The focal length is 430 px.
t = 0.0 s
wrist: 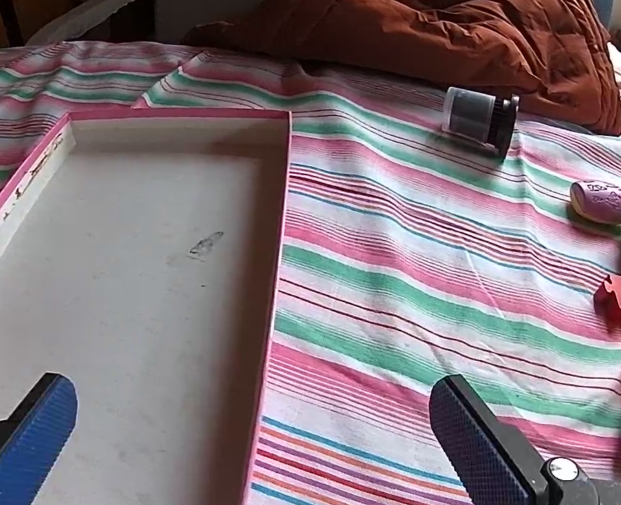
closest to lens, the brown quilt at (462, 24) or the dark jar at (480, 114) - the dark jar
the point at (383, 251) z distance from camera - 253mm
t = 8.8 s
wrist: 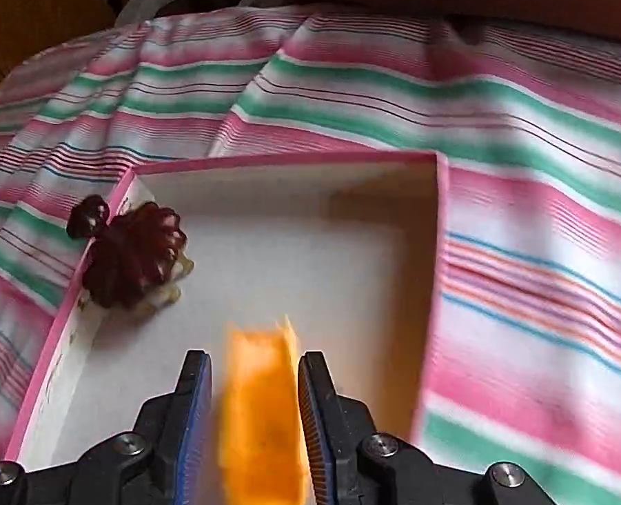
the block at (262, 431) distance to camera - 117mm
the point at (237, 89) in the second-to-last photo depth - 381mm
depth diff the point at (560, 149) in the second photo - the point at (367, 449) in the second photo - 114mm
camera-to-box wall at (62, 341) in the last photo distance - 200mm
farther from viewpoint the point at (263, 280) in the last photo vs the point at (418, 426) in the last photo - the point at (263, 280) in the last photo
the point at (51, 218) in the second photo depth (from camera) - 309mm
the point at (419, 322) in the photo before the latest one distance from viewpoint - 223mm
